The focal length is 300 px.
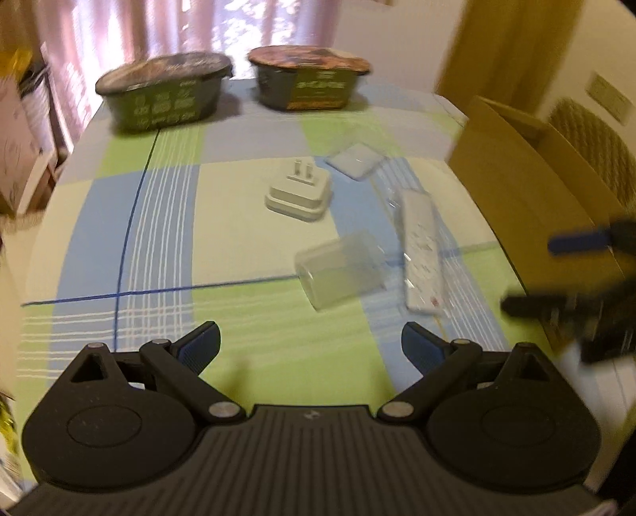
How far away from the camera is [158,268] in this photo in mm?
245

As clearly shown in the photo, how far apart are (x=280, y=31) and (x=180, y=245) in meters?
1.295

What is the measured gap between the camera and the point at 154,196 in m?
0.293

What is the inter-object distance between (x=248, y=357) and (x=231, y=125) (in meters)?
0.329

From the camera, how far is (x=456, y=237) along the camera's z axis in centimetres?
33.1

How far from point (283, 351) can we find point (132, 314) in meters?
0.132

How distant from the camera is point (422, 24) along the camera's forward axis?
58.8cm

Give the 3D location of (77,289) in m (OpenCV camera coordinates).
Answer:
(-0.220, 0.034, 0.212)

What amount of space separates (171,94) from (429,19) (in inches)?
27.04

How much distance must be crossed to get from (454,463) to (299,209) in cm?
27.0

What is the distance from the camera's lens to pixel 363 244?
11.80 inches

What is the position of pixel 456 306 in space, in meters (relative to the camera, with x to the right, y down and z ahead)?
(0.146, 0.053, 0.272)

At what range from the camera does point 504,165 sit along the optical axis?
30.9cm

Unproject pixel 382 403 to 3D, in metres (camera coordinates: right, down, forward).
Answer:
(0.055, 0.118, 0.206)

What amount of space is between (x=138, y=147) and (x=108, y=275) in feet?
0.673

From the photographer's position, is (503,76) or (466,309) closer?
(466,309)

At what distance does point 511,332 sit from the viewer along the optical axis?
0.854ft

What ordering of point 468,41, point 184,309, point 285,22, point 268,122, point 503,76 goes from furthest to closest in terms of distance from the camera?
point 285,22 → point 503,76 → point 468,41 → point 268,122 → point 184,309

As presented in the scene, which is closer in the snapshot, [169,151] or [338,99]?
[169,151]

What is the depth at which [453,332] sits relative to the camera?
253mm

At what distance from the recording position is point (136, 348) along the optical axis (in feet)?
0.650

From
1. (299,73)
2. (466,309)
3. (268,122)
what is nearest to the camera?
(466,309)
